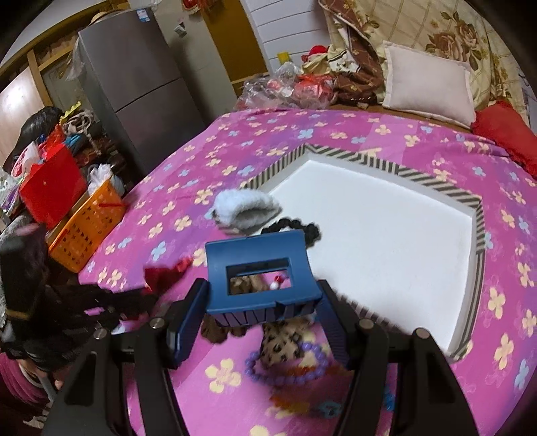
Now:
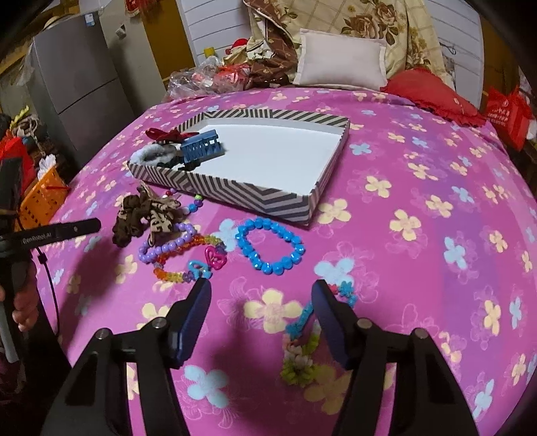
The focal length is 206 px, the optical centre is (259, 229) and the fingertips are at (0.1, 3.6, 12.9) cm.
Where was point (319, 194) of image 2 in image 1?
[465, 334]
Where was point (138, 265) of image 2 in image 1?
[242, 378]
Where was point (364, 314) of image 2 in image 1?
out of view
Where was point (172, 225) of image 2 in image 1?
[298, 351]
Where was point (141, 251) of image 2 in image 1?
[247, 364]
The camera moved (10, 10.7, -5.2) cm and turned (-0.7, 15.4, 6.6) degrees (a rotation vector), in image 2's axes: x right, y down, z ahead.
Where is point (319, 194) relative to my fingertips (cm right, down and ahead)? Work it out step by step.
Match in image 1: (465, 334)
Lens distortion: too large to triangulate
Depth ≈ 19.6 cm
Right of the camera ≈ 6.0 cm
Down from the camera ≈ -3.5 cm
Offset = (right, down, depth) - fingertips = (6.0, -3.5, 19.6) - (0.1, 3.6, 12.9) = (5.9, -7.1, 6.7) cm
If I closed now, would that point be between the fingertips? no
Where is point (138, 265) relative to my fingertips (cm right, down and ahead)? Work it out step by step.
Match in image 1: (242, 378)
Lens distortion: too large to triangulate
Depth ≈ 21.1 cm
Right of the camera ≈ -14.3 cm
Down from the camera ≈ 4.2 cm
Offset = (right, down, depth) - fingertips = (-14.3, 4.2, 21.1) - (0.1, 3.6, 12.9) = (-14.4, 0.6, 8.2) cm
If I closed now, would that point be between the fingertips? no
